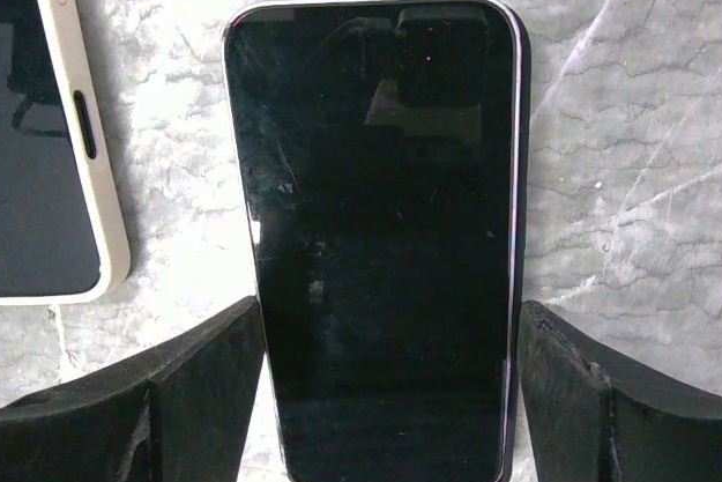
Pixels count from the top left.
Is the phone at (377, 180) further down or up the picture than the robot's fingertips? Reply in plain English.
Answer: In the picture, the phone at (377, 180) appears further up.
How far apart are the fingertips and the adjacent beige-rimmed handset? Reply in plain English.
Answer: The gap between the jaw tips and the adjacent beige-rimmed handset is about 12.3 centimetres.
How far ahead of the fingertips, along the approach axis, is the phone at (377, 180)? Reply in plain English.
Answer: Looking down the gripper's axis, the fingertips are behind the phone by 1.4 centimetres.
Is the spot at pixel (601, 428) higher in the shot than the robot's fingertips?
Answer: No.
